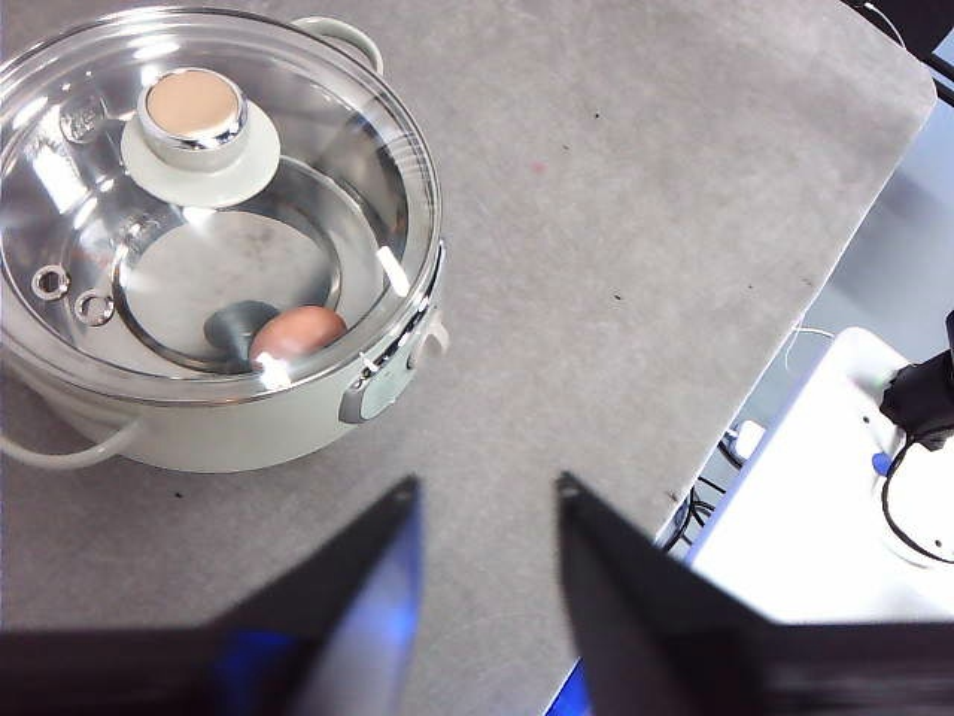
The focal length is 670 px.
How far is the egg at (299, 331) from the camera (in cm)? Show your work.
True size ~ 5.5 cm
Edge pixels: (250, 346), (340, 319)
Size in the image = sqrt((340 - 250)**2 + (346 - 319)**2) = 94 px
Depth = focal length * true size / size in the image = 670 * 5.5 / 94 = 39.2 cm
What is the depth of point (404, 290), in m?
0.36
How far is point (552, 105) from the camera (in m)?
0.61
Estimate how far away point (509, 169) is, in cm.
57.0
